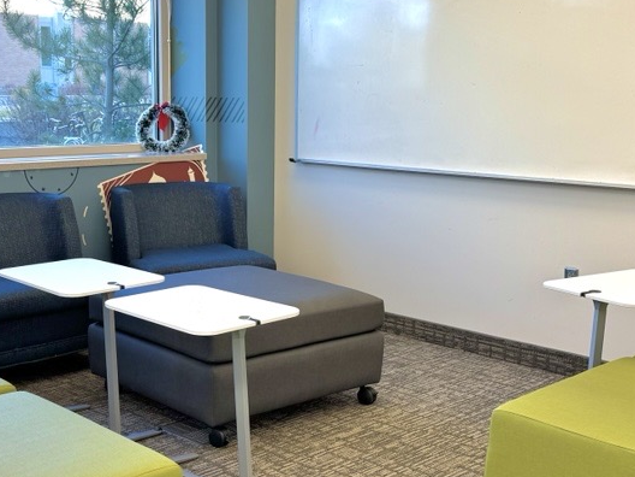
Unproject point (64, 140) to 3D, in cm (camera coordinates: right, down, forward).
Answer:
(-141, -55, 521)

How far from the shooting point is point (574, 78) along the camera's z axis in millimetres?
4306

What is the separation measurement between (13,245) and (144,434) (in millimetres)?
1368

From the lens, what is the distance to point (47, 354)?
4.27 m

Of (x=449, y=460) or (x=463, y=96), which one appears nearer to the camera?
(x=449, y=460)

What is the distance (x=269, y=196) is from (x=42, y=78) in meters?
1.51

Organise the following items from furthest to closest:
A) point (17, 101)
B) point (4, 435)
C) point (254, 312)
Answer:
point (17, 101) > point (254, 312) > point (4, 435)

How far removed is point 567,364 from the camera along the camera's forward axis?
4.50 meters

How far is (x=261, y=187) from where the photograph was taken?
567 cm

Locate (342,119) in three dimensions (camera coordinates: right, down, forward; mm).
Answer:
(136, -664, 5298)

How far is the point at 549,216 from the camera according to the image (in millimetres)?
4477

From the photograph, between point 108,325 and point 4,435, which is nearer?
point 4,435

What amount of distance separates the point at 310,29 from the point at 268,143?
2.39 ft

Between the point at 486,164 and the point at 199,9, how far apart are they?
199cm

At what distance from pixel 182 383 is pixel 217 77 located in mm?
2523

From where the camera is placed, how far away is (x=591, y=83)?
14.0 feet

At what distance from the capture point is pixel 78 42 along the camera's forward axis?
522 centimetres

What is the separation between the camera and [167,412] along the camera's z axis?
3.95 metres

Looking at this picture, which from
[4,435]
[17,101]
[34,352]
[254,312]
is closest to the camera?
[4,435]

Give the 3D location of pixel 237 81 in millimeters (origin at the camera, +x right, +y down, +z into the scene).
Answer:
(-470, -920, 5511)

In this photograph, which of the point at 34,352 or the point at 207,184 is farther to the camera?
the point at 207,184

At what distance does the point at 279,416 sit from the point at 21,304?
1220 millimetres

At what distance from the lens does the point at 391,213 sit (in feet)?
16.9
